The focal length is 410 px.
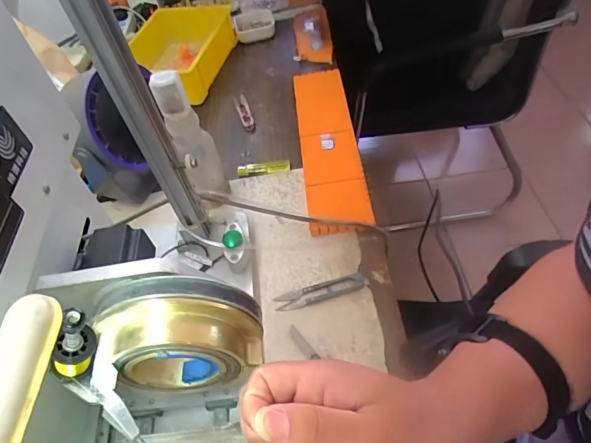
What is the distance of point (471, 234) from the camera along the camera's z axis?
125.7 centimetres

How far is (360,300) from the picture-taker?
0.460m

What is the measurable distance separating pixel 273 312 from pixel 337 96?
358 millimetres

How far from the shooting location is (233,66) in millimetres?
766

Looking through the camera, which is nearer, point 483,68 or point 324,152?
point 324,152

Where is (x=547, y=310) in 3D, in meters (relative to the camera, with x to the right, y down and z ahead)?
(0.188, 0.067, 0.320)

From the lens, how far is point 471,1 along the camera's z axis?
82.5cm

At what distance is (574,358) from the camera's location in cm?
31.0

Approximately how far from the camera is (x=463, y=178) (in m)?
1.415

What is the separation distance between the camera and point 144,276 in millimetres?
260

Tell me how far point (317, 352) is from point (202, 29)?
0.684 m

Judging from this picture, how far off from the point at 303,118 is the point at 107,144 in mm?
290

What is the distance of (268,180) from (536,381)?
401 mm

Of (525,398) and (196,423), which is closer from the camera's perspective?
(525,398)

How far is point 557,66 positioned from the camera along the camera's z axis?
4.895ft

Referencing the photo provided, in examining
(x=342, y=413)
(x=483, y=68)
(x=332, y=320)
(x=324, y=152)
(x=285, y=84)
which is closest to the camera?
(x=342, y=413)

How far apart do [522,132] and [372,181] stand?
59.3cm

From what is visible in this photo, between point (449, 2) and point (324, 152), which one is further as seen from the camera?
point (449, 2)

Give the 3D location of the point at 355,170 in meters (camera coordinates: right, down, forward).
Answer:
(0.081, -0.070, 0.562)

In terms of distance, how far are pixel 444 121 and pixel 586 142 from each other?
0.855m

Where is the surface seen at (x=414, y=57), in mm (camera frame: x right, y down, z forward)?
(252, -351, 890)

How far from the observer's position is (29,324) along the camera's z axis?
160mm

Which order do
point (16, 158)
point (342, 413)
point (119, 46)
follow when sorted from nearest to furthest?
point (342, 413)
point (16, 158)
point (119, 46)
